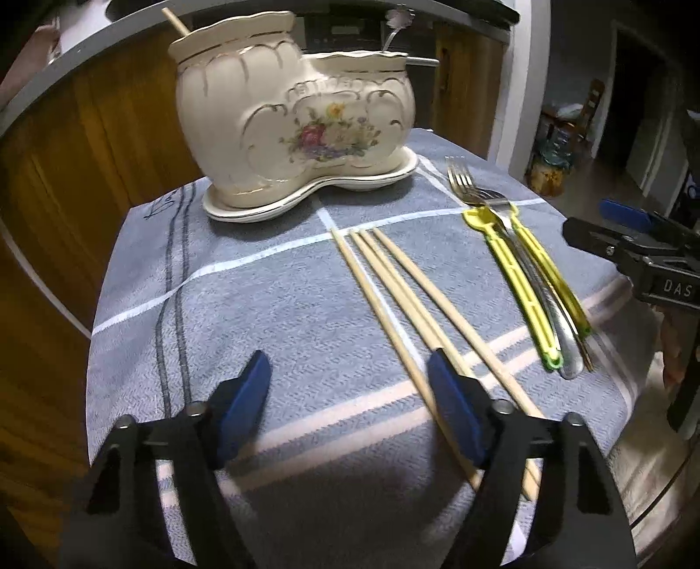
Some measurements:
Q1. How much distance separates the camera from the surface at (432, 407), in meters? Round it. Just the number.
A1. 0.11

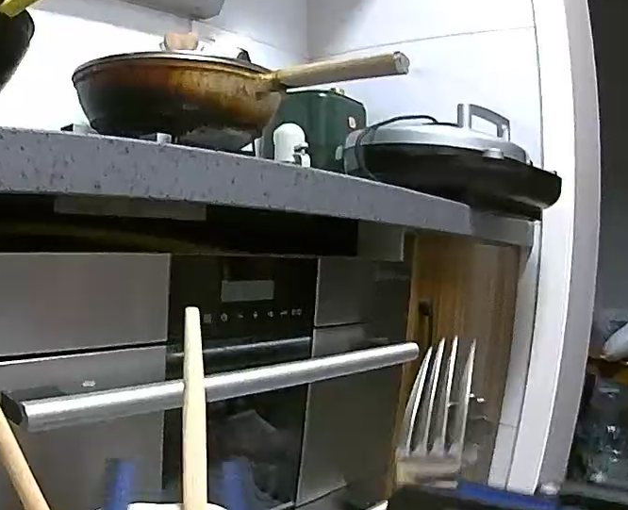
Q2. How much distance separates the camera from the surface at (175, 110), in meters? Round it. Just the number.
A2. 0.75

